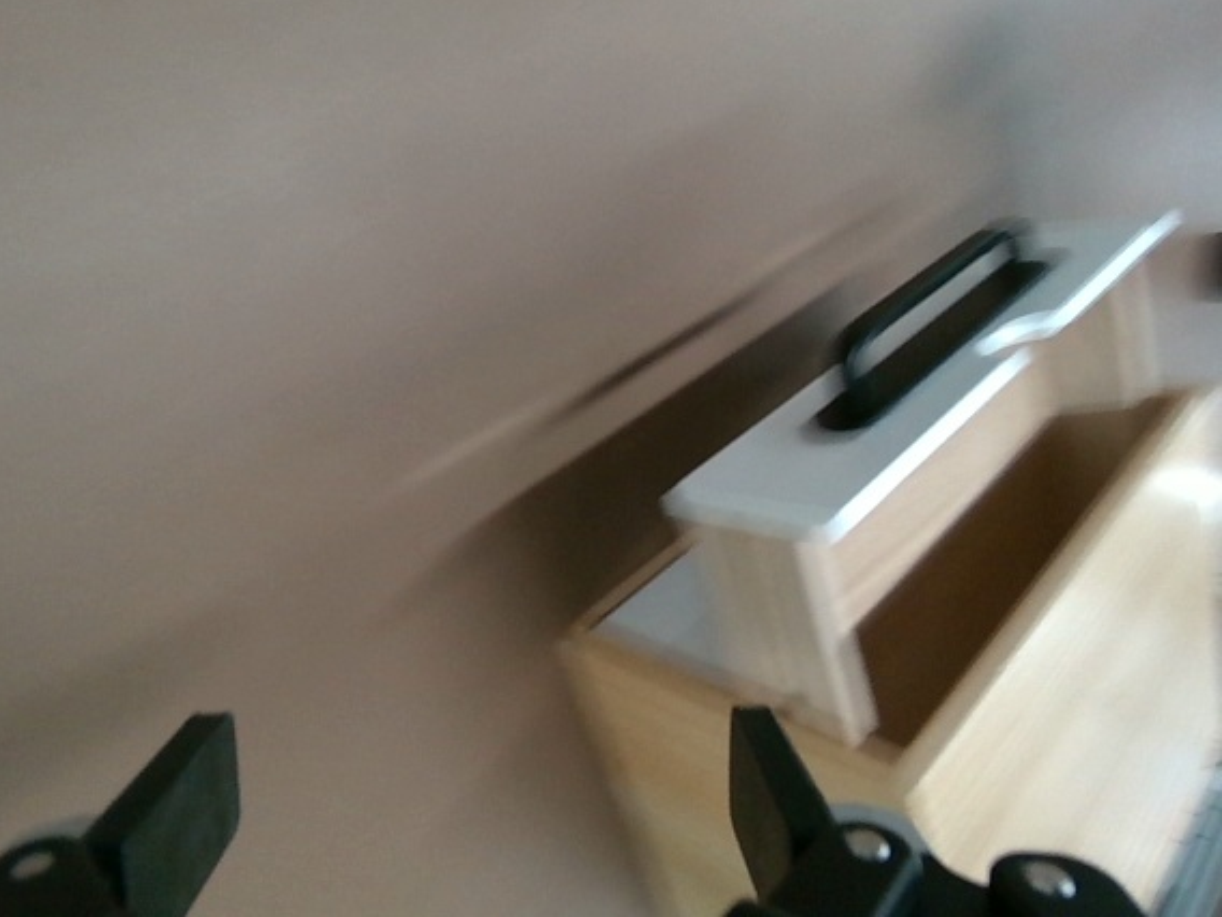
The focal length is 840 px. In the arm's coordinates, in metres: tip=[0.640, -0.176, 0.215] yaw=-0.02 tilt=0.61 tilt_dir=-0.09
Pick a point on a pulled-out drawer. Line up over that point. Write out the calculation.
Pulled-out drawer: pixel (924, 509)
Spot straight below the gripper: (212, 512)
Offset right in the image ≈ 0.320 m
Offset up in the image ≈ -0.027 m
Image right, in the arm's axes = (cos(yaw), sin(yaw)) = (cos(-0.02), sin(-0.02)) = (1.000, -0.020)
Image up, in the arm's axes = (-sin(yaw), cos(yaw)) = (0.020, 1.000)
Move = offset right · image right + offset up · image up = 0.320 · (1.000, -0.020) + (-0.027) · (0.020, 1.000) = (0.319, -0.033) m
Goal = tip + move = (0.640, -0.176) + (0.319, -0.033) = (0.959, -0.209) m
Length of the move = √(0.319² + (-0.033)²) = 0.321 m
Lined up before the move (within 0.02 m)? 0.321 ≥ 0.02, so no
